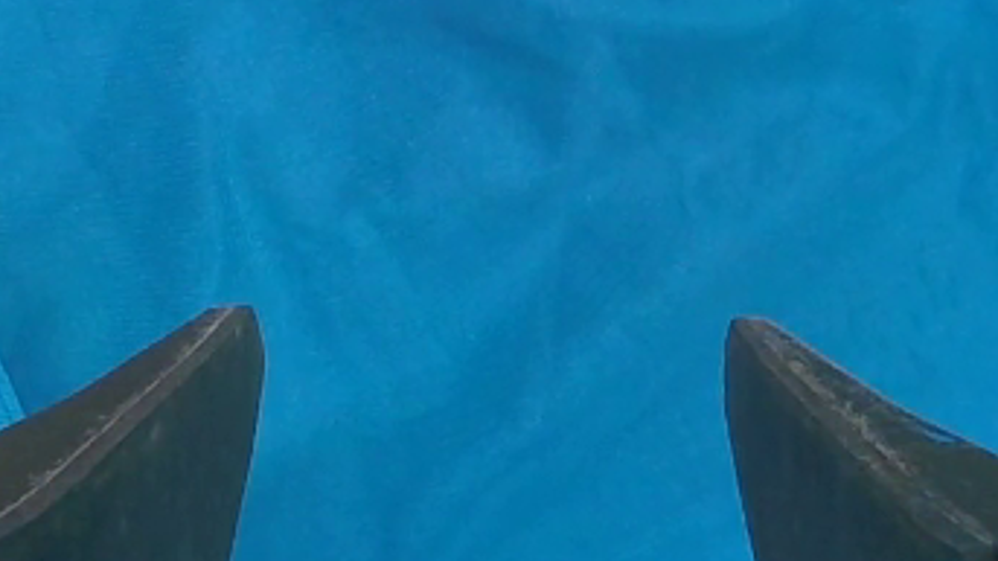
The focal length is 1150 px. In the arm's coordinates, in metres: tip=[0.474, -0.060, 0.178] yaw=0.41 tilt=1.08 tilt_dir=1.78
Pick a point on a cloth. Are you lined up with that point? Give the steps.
Cloth: at (525, 45)
Going straight down, the gripper lands at: (288, 367)
Offset right in the picture ≈ 0.061 m
Offset up in the picture ≈ 0.087 m
Picture right, in the arm's axes = (cos(yaw), sin(yaw)) = (cos(0.41), sin(0.41)) = (0.917, 0.399)
Picture up, in the arm's axes = (-sin(yaw), cos(yaw)) = (-0.399, 0.917)
Move = offset right · picture right + offset up · picture up = 0.061 · (0.917, 0.399) + 0.087 · (-0.399, 0.917) = (0.021, 0.104) m
Goal = tip + move = (0.474, -0.060) + (0.021, 0.104) = (0.495, 0.044) m
Distance to move = √(0.021² + 0.104²) = 0.106 m
Lined up (within 0.02 m)? 0.106 ≥ 0.02, so no
